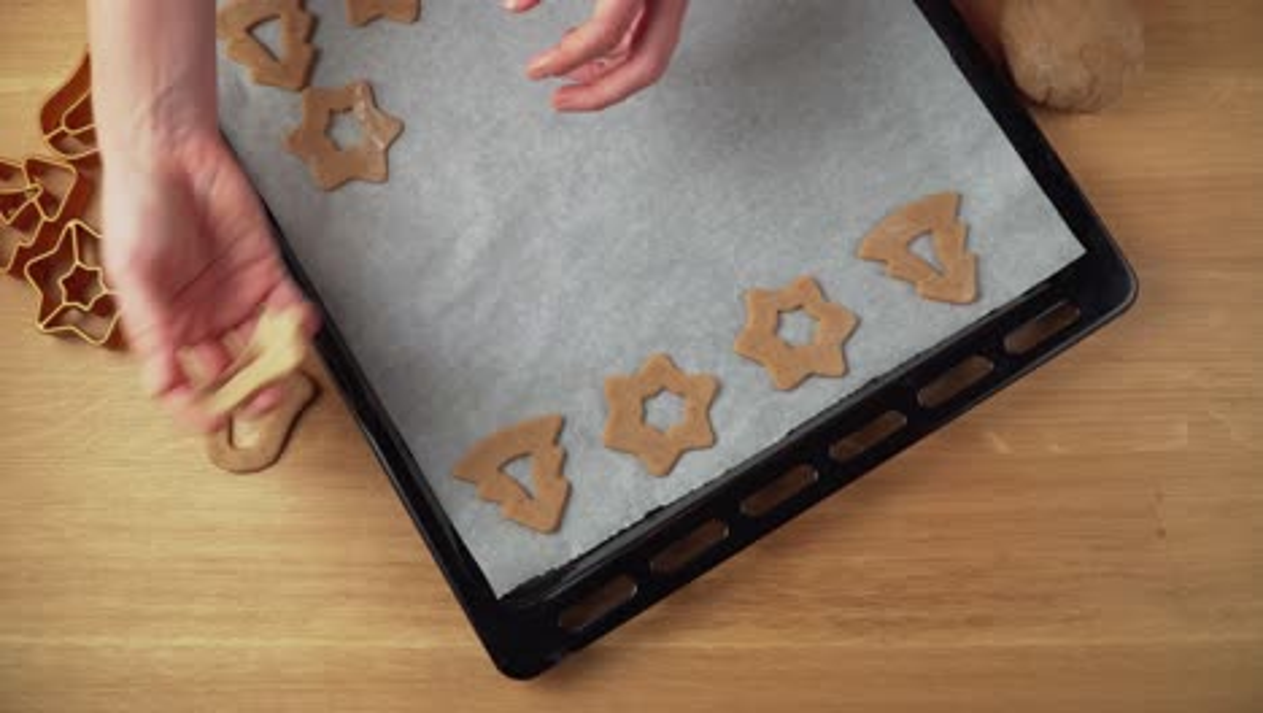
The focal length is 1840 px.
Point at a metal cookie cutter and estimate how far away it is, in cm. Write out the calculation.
Position in the image: (74, 287)
Opposite edges: (66, 225), (87, 341)
Apparent span = √((87 − 66)² + (341 − 225)²) = 118 px
Physical span ≈ 6.8 cm
Distance = focal length × physical span / apparent span = 1840 × 6.8 / 118 = 106.0 cm
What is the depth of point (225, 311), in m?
0.98
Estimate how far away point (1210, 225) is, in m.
1.09
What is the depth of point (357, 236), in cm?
108.1
